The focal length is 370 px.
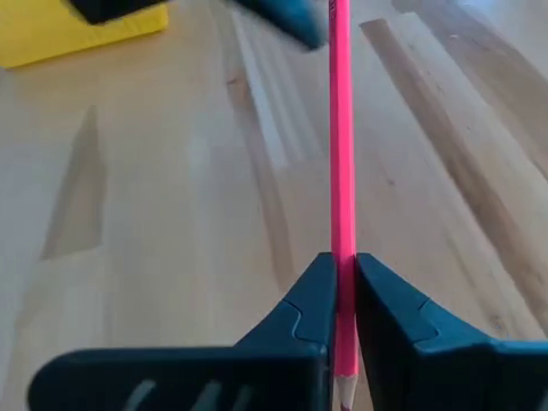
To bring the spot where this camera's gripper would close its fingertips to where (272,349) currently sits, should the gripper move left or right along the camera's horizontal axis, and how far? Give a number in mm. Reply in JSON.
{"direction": "left", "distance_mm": 22}

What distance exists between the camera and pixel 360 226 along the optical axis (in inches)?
6.94

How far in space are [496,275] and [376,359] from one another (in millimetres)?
106

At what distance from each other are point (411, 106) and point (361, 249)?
0.325ft

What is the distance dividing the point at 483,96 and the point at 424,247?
110 mm

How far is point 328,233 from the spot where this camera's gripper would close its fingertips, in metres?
0.070

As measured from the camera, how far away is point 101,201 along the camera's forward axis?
21.3cm

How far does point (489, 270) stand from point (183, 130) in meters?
0.185

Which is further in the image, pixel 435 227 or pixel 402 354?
pixel 435 227

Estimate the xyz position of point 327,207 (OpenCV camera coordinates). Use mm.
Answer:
(27, 1, 186)

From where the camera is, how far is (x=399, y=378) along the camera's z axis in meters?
0.062

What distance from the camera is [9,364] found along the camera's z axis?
6.72 inches

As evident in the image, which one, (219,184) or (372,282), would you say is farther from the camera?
(219,184)

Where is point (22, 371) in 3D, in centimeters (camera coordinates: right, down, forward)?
(-10.6, 7.0, 16.8)

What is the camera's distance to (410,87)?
22.2 centimetres

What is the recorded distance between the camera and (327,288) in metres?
0.081

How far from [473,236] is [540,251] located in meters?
0.029

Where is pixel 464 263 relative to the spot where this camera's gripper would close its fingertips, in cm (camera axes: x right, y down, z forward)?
(6.2, 0.7, 5.0)

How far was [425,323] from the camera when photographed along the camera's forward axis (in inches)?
2.49

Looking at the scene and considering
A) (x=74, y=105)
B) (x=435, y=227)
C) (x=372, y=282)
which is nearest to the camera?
(x=372, y=282)

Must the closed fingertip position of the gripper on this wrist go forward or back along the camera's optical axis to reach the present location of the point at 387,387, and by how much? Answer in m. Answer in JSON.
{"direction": "back", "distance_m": 0.039}

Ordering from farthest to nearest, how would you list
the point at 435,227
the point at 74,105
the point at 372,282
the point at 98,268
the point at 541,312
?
the point at 74,105, the point at 98,268, the point at 435,227, the point at 541,312, the point at 372,282

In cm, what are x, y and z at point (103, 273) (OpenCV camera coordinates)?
(-8.1, 3.3, 18.8)

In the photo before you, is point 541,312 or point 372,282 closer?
point 372,282

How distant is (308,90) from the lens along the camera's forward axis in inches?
9.25

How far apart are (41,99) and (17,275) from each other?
0.137 m

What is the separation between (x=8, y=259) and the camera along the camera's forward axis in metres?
0.202
